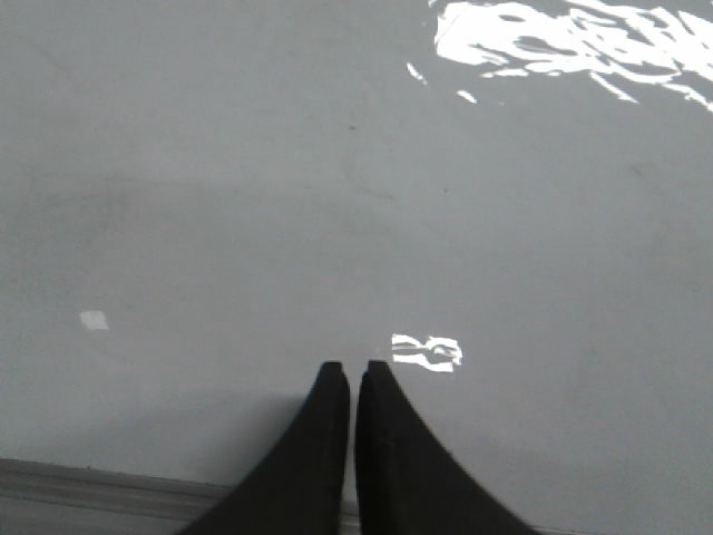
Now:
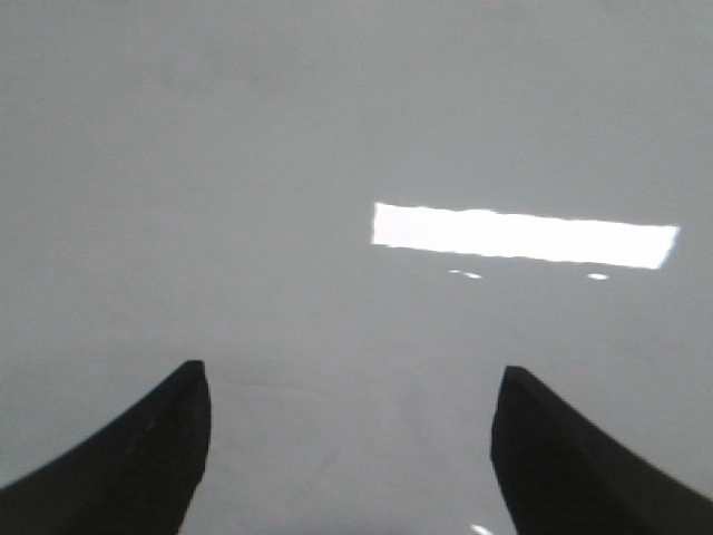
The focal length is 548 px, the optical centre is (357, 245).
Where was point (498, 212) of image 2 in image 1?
out of view
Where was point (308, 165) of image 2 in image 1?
out of view
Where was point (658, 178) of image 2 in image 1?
out of view
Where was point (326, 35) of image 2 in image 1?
out of view
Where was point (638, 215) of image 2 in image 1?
out of view
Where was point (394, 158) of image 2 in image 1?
out of view
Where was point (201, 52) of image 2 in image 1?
out of view
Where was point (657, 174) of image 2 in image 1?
out of view
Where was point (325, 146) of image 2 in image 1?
out of view
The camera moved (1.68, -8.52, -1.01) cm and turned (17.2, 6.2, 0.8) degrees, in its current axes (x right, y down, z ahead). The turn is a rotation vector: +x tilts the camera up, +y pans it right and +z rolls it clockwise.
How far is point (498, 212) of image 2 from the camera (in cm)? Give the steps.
Same point in image 1: out of view, so can't triangulate
Depth by eye ≈ 20.4 cm
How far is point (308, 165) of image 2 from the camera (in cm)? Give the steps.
Same point in image 1: out of view, so can't triangulate
Depth by eye ≈ 20.2 cm
